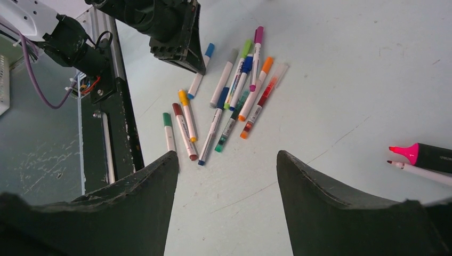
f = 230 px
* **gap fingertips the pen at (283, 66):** 27.3 cm.
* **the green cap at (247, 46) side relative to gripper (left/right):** Right.
